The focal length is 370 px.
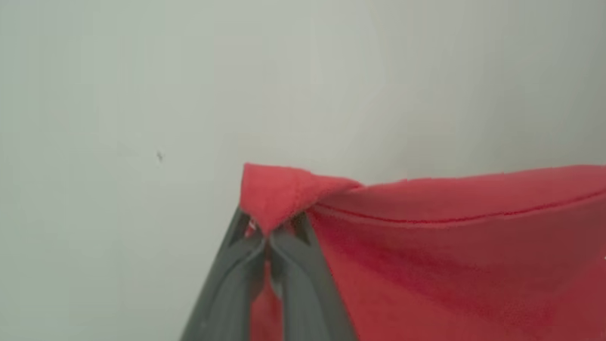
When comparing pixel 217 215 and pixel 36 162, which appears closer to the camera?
pixel 36 162

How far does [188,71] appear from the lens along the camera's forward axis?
0.414 meters

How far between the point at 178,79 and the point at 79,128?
0.400 feet

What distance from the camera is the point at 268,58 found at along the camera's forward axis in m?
0.464

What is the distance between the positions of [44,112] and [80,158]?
58 millimetres

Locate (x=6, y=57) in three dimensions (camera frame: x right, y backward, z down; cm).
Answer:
(-28.9, -32.0, -11.2)

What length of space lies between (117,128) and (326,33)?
1.025 ft

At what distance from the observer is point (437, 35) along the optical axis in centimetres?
67.4

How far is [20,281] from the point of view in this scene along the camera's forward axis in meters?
0.358

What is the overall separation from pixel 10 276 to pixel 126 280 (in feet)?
0.405

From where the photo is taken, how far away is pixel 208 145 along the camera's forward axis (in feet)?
1.454

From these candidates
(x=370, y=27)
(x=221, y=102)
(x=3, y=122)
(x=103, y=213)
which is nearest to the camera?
(x=3, y=122)

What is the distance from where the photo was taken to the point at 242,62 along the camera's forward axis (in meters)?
0.446

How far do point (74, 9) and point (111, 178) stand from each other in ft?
0.589

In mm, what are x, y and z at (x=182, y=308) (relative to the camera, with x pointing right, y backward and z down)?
(-161, -466, 185)

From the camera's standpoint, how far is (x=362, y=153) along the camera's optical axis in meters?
0.597

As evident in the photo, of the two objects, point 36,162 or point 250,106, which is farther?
point 250,106

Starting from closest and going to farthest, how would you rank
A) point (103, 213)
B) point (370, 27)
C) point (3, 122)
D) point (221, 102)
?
point (3, 122)
point (103, 213)
point (221, 102)
point (370, 27)

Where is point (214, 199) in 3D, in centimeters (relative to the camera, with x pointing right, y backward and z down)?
(-11.4, -46.1, 3.8)

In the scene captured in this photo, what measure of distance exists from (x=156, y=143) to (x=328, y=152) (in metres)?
0.245

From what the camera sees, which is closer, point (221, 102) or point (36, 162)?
point (36, 162)

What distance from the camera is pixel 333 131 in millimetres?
549

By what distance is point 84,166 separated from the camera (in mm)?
374
